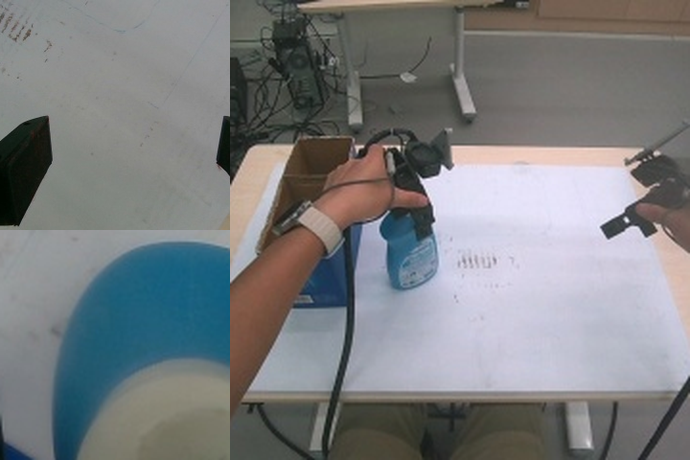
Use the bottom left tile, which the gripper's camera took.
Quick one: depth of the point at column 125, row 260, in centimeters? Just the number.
22.9
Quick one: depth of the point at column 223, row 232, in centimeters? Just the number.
23.1
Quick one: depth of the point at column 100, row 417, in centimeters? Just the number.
6.0
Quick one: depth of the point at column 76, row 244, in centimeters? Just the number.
23.8
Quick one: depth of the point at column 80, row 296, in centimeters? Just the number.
24.0
